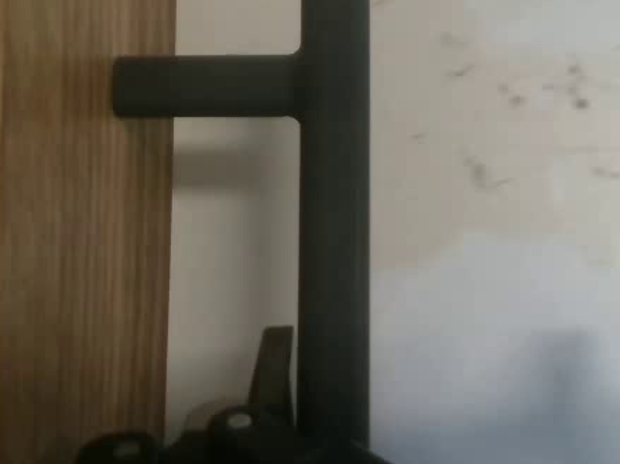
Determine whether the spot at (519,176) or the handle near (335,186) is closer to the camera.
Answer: the handle near (335,186)
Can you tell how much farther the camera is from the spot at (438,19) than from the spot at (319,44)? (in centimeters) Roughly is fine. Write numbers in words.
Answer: nine centimetres
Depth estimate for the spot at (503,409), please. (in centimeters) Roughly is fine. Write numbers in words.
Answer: twenty-four centimetres
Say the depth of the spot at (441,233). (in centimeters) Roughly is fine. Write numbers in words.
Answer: twenty-four centimetres
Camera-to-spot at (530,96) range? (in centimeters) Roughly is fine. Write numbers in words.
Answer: twenty-four centimetres
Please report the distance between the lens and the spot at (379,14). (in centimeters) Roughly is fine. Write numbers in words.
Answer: twenty-five centimetres
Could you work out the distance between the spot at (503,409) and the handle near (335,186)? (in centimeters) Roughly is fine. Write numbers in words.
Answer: twelve centimetres
